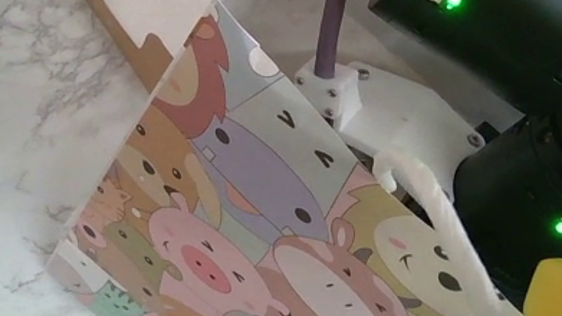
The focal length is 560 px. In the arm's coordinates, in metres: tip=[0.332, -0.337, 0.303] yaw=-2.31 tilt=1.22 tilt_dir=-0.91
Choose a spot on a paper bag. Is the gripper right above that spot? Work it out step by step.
Paper bag: pixel (258, 254)
Spot straight below the gripper: below the picture
Gap right in the picture: about 0.052 m
Gap up in the picture: about 0.056 m
Picture right, in the arm's axes = (cos(yaw), sin(yaw)) = (cos(-2.31), sin(-2.31)) = (-0.674, -0.739)
Picture up, in the arm's axes = (-sin(yaw), cos(yaw)) = (0.739, -0.674)
Move = gap right * picture right + gap up * picture up = 0.052 * (-0.674, -0.739) + 0.056 * (0.739, -0.674) = (0.006, -0.076) m
New position = tip + move = (0.332, -0.337) + (0.006, -0.076) = (0.338, -0.413) m
Length of the move = sqrt(0.006^2 + (-0.076)^2) = 0.076 m
Lined up (within 0.02 m)? 0.076 >= 0.02, so no
